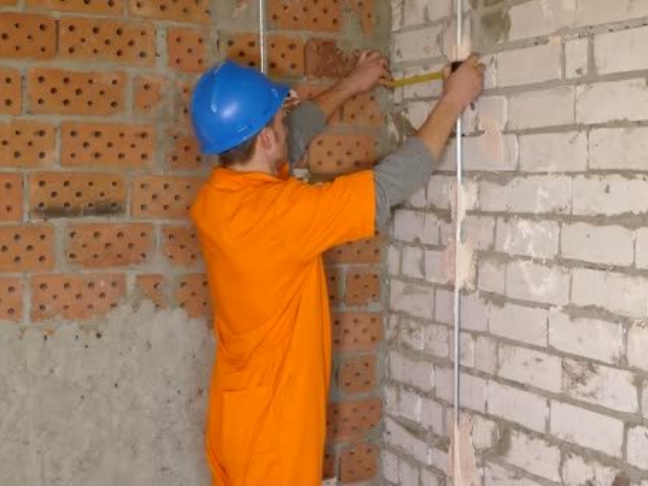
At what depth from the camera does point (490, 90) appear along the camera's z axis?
8.40ft

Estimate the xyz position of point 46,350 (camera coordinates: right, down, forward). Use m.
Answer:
(-0.81, 0.31, 2.70)

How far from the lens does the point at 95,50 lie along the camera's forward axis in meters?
2.70

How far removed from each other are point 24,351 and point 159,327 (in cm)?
40

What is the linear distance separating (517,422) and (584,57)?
0.99 m

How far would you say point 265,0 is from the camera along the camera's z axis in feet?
9.56

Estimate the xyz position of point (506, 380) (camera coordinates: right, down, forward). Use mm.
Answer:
(511, 384, 2534)

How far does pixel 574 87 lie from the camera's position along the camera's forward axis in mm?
2258

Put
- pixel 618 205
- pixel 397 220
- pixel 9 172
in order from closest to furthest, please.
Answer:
pixel 618 205, pixel 9 172, pixel 397 220

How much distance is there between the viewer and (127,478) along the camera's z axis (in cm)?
281

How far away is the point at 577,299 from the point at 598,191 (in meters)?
0.28

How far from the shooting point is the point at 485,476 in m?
2.62

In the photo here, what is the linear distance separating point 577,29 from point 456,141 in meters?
0.55

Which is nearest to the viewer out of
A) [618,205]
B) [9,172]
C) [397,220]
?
[618,205]

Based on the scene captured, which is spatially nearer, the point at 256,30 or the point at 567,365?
the point at 567,365

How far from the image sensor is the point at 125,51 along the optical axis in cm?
274

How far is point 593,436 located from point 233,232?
104 cm

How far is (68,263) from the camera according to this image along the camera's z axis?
2710 mm

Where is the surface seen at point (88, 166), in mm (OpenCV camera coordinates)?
(-694, -225, 2720)

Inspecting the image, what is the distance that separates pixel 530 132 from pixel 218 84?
848 mm

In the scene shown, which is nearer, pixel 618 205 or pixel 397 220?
pixel 618 205

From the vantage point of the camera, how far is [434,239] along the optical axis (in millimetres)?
2864
